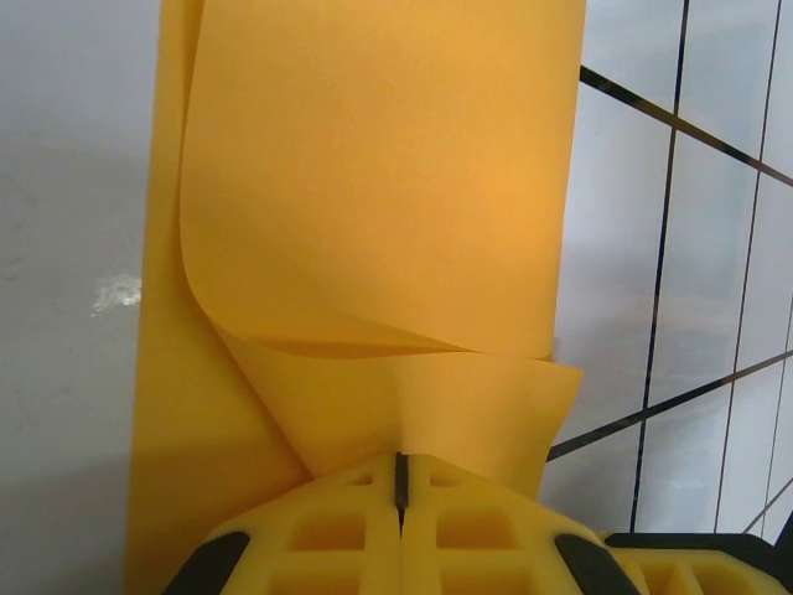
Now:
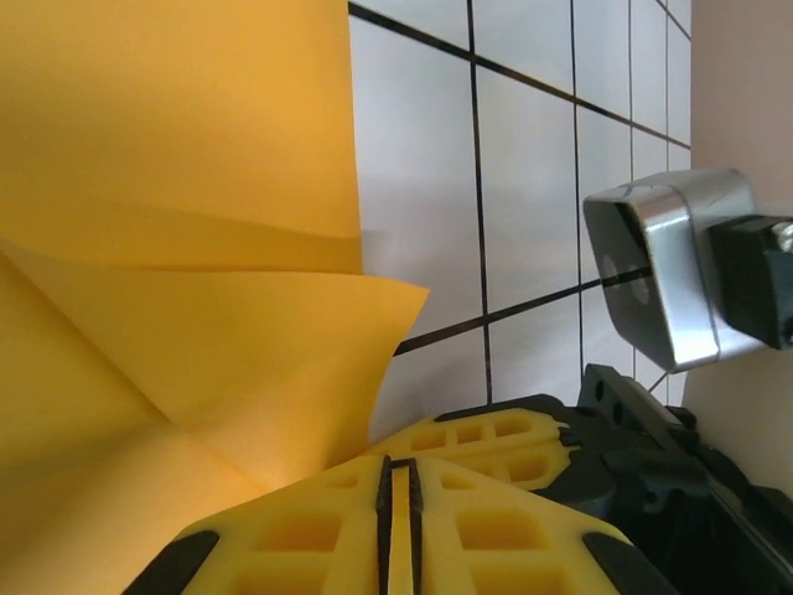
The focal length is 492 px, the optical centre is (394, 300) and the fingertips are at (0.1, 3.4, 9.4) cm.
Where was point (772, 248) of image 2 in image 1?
out of view
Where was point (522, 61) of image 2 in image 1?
[716, 124]
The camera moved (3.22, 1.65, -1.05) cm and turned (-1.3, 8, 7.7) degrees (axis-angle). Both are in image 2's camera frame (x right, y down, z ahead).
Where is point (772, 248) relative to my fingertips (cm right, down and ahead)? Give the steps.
Same point in image 1: out of view, so can't triangulate
Depth by eye ~ 8.8 cm
Right of the camera = (x - centre x) * depth / focal length = (772 - 394) * 8.8 / 492 = 6.8 cm
Down from the camera = (y - centre y) * depth / focal length = (248 - 300) * 8.8 / 492 = -0.9 cm
Offset = (right, down, depth) - fingertips = (6.8, -0.9, 8.8) - (0.1, 3.4, 9.4) = (6.7, -4.3, -0.6) cm
If I closed now, would that point be between the fingertips? no
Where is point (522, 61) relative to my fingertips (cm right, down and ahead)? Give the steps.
Same point in image 1: (716, 124)
Lens distortion: small
Without the rotation = (716, 124) rotated by (1.3, -8, -7.7) degrees = (603, 90)
Shift in x = 603 - 522 = 81 px
Pixels from centre = 603 - 394 = 209 px
Depth = (focal length * move right - pixels from centre * move ahead) / shift = (492 * 3.22 - 209 * (-1.05)) / 81 = (1584.24 - (-219.45)) / 81 = 1803.69 / 81 = 22.3 cm
Right of the camera = (x - centre x) * depth / focal length = (522 - 394) * 22.3 / 492 = 5.8 cm
Down from the camera = (y - centre y) * depth / focal length = (61 - 300) * 22.3 / 492 = -10.8 cm
Offset = (right, down, depth) - fingertips = (5.8, -10.8, 22.3) - (0.1, 3.4, 9.4) = (5.7, -14.2, 12.9) cm
If I closed now, would that point be between the fingertips? no
